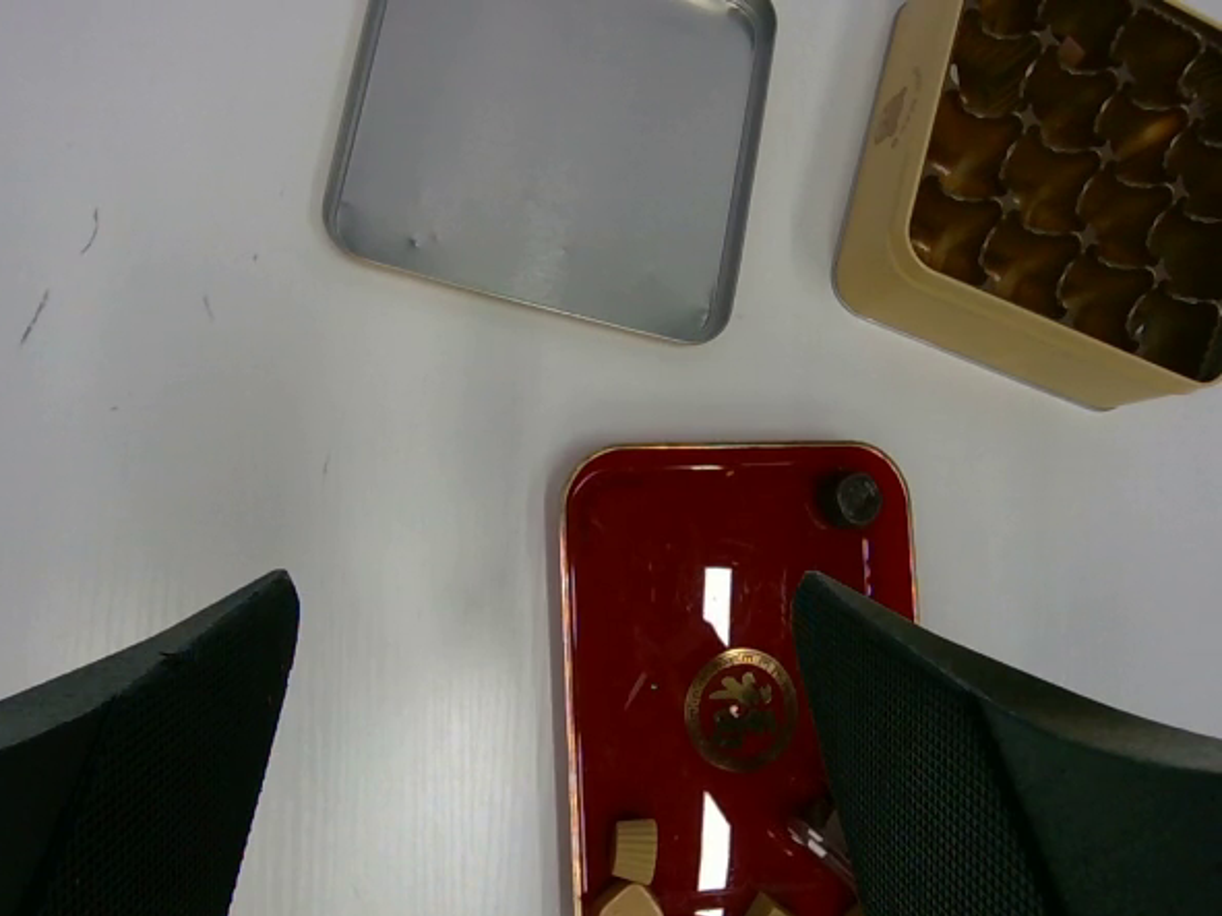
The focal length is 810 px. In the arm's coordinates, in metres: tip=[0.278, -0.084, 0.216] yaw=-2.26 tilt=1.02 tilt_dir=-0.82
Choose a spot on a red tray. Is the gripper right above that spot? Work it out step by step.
Red tray: pixel (691, 546)
Spot straight below the gripper: (448, 605)
Gap right in the picture: about 0.108 m
Gap up in the picture: about 0.026 m
Picture right, in the arm's axes = (cos(yaw), sin(yaw)) = (cos(-2.26), sin(-2.26)) = (-0.636, -0.772)
Picture up, in the arm's axes = (-sin(yaw), cos(yaw)) = (0.772, -0.636)
Move = gap right * picture right + gap up * picture up = 0.108 * (-0.636, -0.772) + 0.026 * (0.772, -0.636) = (-0.049, -0.100) m
Goal = tip + move = (0.278, -0.084) + (-0.049, -0.100) = (0.229, -0.184) m
Distance to move = sqrt((-0.049)^2 + (-0.100)^2) = 0.111 m
Lined up (within 0.02 m)? 0.111 >= 0.02, so no
